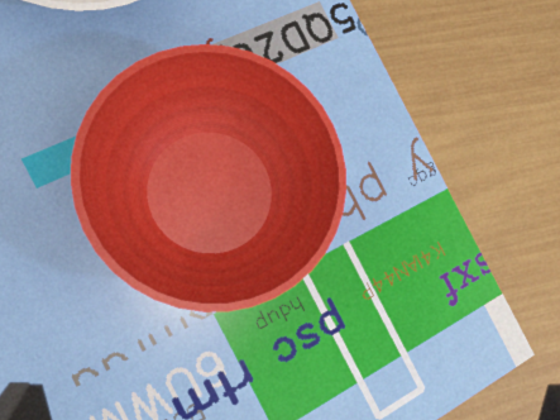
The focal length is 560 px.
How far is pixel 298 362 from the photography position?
0.241 metres

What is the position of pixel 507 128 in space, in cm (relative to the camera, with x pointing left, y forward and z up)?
(-11.6, 28.2, 4.2)

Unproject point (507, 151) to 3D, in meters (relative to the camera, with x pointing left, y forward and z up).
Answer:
(-0.116, 0.280, 0.030)

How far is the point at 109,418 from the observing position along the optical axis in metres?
0.224

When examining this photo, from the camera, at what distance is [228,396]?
233mm

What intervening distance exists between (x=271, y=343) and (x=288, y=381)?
0.060 ft

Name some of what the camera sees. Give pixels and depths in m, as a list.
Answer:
- bowl [207,177]: 0.243 m

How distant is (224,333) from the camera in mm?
237

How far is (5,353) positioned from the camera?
0.726 feet

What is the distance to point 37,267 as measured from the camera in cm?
22.9

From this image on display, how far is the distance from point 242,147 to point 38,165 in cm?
8.4

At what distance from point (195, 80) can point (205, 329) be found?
0.103 metres

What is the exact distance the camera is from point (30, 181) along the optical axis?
234mm

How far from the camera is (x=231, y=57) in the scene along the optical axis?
8.65 inches
